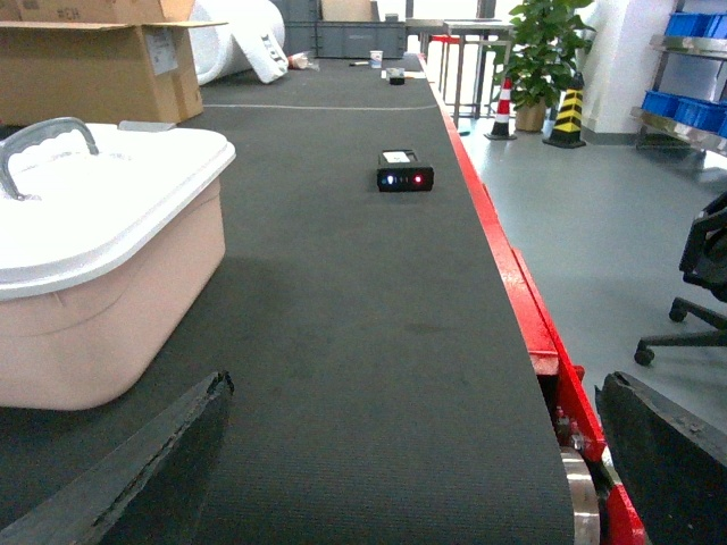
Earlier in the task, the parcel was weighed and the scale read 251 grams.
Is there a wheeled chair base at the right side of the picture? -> Yes, part of a black wheeled base can be seen at the right edge.
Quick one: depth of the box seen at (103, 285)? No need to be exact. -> roughly 32 cm
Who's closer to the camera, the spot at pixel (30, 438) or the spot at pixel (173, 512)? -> the spot at pixel (173, 512)
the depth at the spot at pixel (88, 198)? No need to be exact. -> roughly 35 cm
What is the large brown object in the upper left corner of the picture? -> A cardboard box
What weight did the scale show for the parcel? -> The scale showed 251 grams.
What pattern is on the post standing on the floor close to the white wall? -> It has black and yellow stripes.
